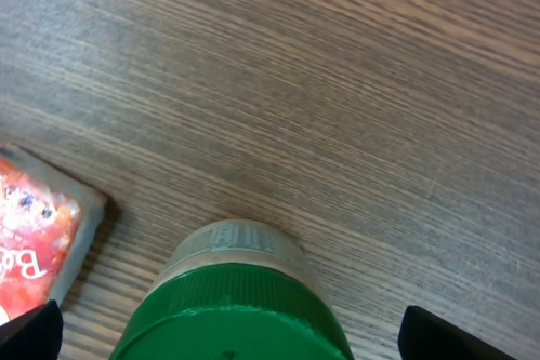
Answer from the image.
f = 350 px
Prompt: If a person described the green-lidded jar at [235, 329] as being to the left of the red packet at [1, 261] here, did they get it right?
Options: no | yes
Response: no

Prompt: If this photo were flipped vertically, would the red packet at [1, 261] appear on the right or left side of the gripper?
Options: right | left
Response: left

